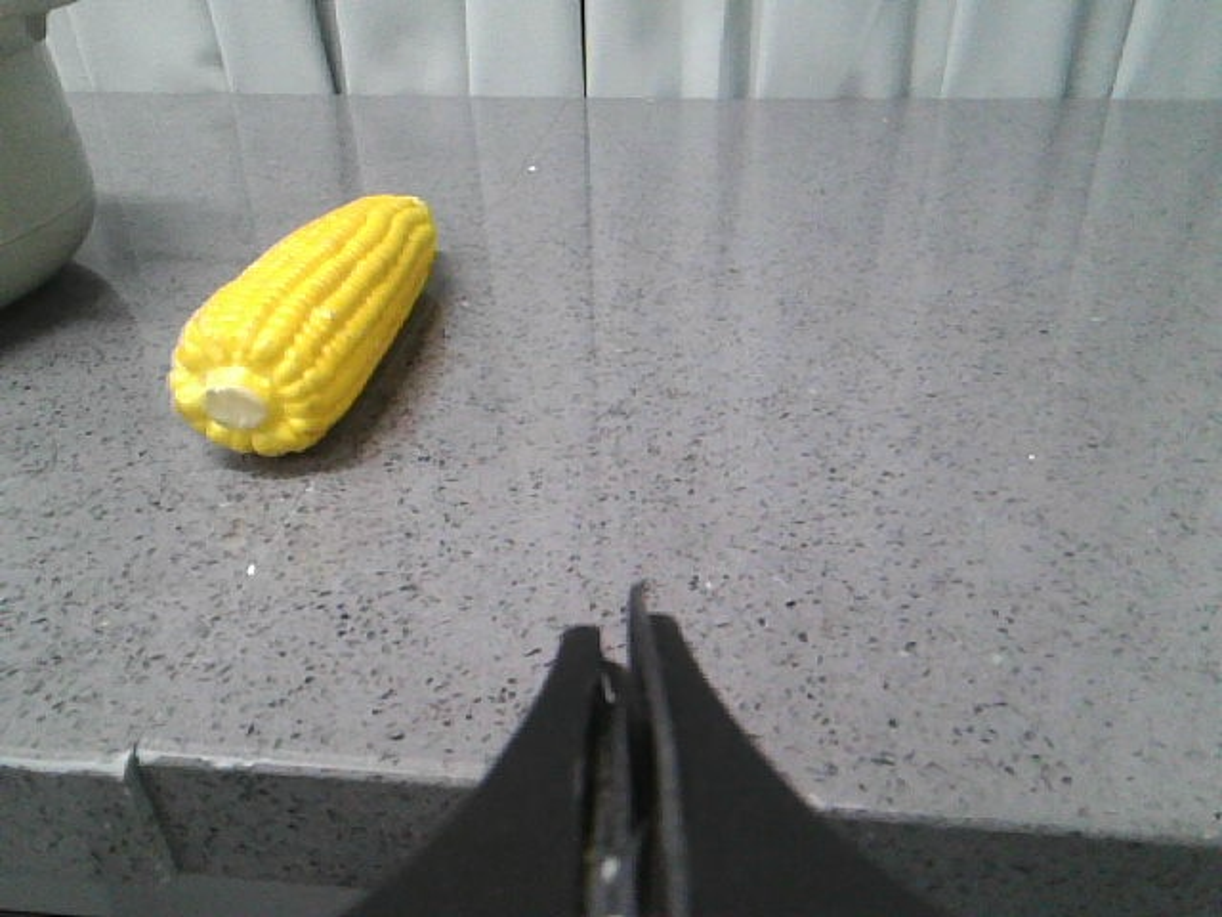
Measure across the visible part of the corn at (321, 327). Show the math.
Actual size ~ 5.1 cm
Endpoints: (256, 262), (369, 375)
Size in pixels = sqrt((369 - 256)**2 + (375 - 262)**2) = 160 px
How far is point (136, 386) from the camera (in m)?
0.328
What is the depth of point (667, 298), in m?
0.391
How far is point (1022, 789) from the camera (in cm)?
18.1
